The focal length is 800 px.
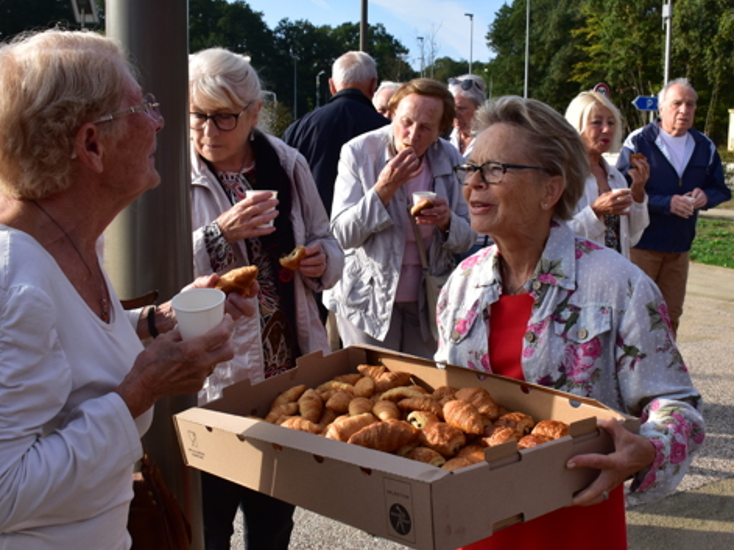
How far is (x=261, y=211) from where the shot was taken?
271 centimetres

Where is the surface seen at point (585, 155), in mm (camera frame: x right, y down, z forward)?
(652, -359, 2395)

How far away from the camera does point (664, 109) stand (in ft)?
19.4

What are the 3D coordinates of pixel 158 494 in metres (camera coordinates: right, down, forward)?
(-0.51, 0.53, 1.96)

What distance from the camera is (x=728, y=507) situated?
426cm

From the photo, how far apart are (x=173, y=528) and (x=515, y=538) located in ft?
2.79

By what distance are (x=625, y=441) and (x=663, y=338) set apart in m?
0.42

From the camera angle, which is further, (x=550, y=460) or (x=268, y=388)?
(x=268, y=388)

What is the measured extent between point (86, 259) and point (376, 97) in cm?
622

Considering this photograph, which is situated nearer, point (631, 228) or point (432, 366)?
point (432, 366)

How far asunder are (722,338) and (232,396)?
6.60m

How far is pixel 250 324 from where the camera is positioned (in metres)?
2.86

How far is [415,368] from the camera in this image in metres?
2.28

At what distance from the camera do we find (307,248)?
303 cm

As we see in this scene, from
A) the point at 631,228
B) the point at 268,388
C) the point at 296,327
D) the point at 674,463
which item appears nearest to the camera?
the point at 674,463

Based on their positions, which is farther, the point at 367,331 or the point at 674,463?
the point at 367,331

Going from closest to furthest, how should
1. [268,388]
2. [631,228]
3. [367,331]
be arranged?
[268,388] < [367,331] < [631,228]

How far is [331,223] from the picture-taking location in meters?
3.96

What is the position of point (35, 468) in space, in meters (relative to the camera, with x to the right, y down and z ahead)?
(-0.59, 0.35, 1.45)

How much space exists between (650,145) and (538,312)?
4177 mm

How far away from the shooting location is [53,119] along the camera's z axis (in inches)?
61.8

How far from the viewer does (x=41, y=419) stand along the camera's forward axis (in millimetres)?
1479

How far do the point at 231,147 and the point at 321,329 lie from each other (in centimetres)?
77
